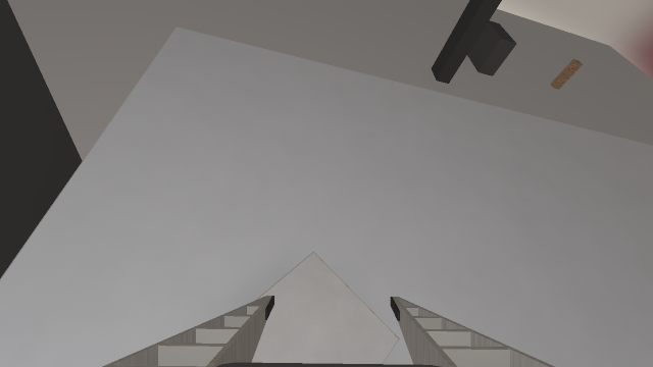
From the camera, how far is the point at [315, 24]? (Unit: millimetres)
2299 millimetres
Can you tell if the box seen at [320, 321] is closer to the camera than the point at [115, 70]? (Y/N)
Y
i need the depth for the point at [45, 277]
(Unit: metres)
0.226 metres
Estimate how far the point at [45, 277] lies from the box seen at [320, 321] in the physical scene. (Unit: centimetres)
20.4 centimetres
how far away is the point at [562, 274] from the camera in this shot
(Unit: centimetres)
36.6 centimetres
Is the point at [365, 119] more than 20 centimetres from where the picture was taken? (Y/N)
Y
